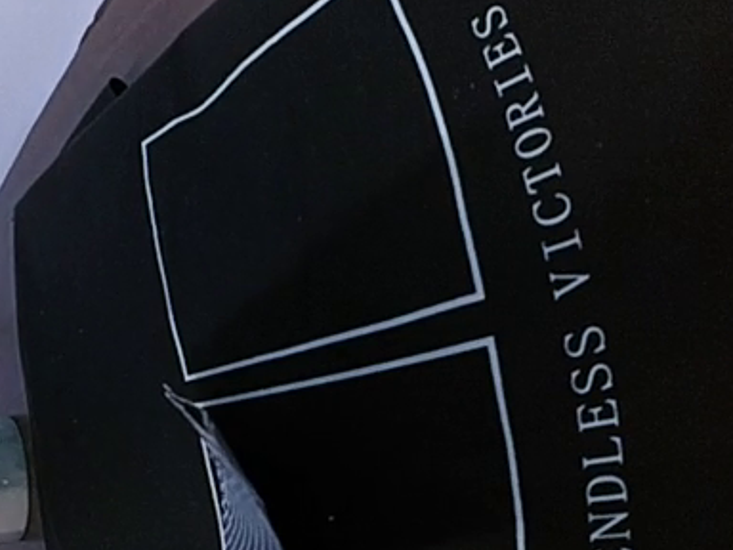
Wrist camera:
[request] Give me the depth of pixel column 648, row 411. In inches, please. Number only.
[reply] 3.5
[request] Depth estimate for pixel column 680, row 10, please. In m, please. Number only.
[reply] 0.086
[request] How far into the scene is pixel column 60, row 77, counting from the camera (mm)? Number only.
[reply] 313
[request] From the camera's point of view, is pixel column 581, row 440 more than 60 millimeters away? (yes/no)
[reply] yes
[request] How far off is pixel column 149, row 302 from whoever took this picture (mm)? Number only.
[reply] 183
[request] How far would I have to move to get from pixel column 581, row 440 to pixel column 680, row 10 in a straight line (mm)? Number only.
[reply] 68
